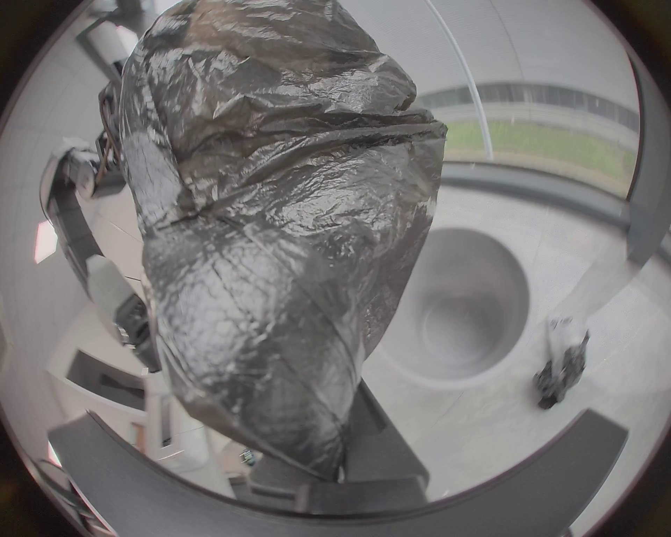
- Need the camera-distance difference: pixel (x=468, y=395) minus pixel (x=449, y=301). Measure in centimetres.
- Depth difference is -11.6 cm.
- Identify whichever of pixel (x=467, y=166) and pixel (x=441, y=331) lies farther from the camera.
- The farther one is pixel (x=467, y=166).
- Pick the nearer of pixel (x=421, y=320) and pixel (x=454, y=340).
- Pixel (x=454, y=340) is in front.
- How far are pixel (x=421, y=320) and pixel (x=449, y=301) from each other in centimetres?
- 8.0 cm or so.
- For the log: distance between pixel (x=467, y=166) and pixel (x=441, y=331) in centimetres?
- About 53.1 cm apart.
